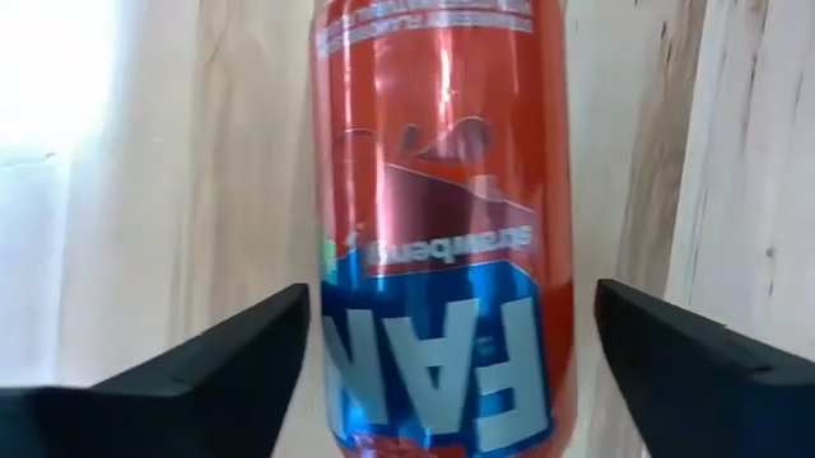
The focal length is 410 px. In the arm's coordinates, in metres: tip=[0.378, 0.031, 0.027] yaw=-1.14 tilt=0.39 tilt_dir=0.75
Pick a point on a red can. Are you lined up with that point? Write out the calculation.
Red can: at (438, 229)
Spot straight below the gripper: (448, 304)
Gap right in the picture: about 0.000 m
Gap up in the picture: about 0.019 m
Picture right, in the arm's axes = (cos(yaw), sin(yaw)) = (cos(-1.14), sin(-1.14)) = (0.418, -0.909)
Picture up, in the arm's axes = (-sin(yaw), cos(yaw)) = (0.909, 0.418)
Move = gap right * picture right + gap up * picture up = 0.000 * (0.418, -0.909) + 0.019 * (0.909, 0.418) = (0.017, 0.008) m
New position = tip + move = (0.378, 0.031) + (0.017, 0.008) = (0.395, 0.039) m
Distance to move = sqrt(0.017^2 + 0.008^2) = 0.019 m
Lined up (within 0.02 m)? 0.019 < 0.02, so yes
